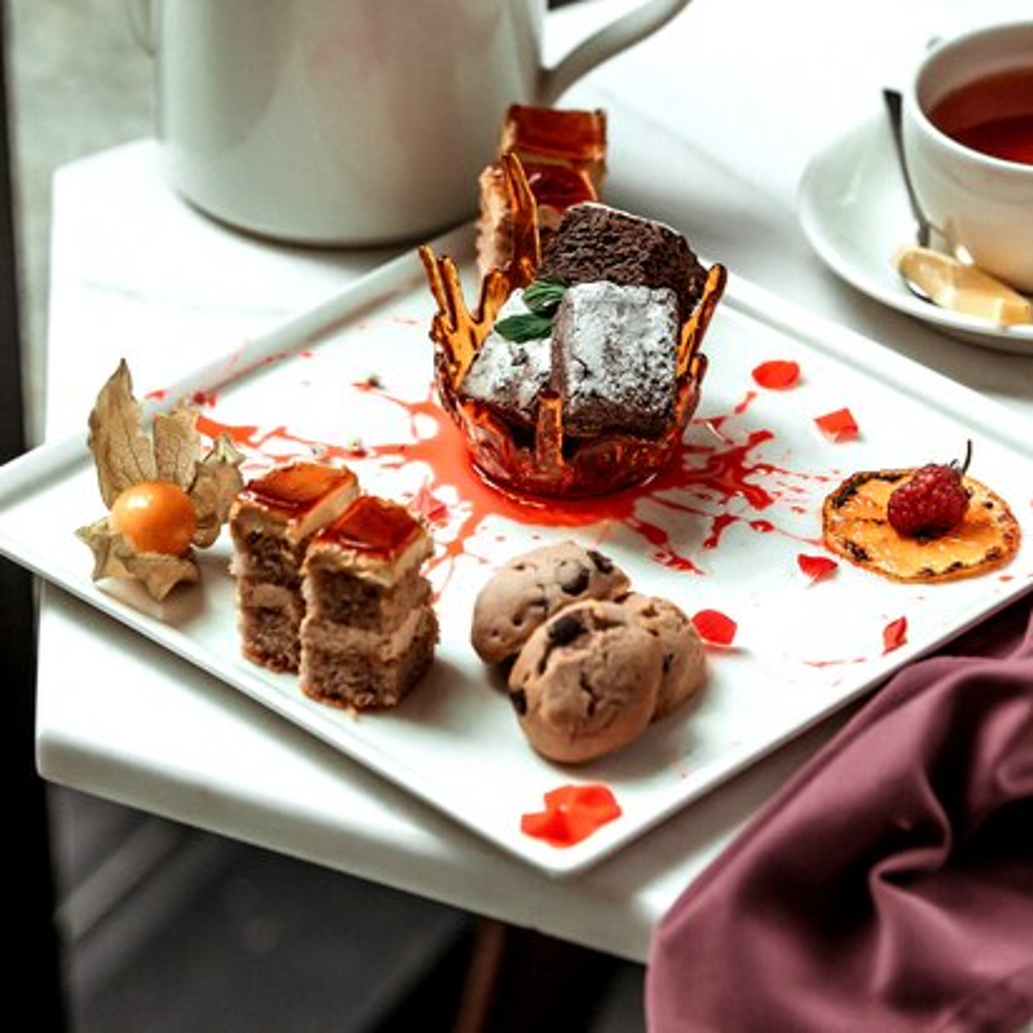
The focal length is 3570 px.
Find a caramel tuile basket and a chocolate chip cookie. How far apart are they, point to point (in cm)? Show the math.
Caramel tuile basket: at (545, 440), depth ≈ 100.9 cm
Chocolate chip cookie: at (537, 595), depth ≈ 95.9 cm
Offset in the image plane ≈ 3.9 cm
Depth offset = 100.9 - 95.9 = 5.0 cm
Straight-line distance = sqrt(offset in the image plane^2 + depth offset^2) = sqrt(3.9^2 + 5.0^2) = 6.3 cm
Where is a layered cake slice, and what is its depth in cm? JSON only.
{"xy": [367, 608], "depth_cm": 93.6}
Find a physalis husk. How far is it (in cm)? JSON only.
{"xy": [154, 470], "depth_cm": 101.3}
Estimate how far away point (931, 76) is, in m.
1.15
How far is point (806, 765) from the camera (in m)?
0.93
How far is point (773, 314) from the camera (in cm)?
111.7
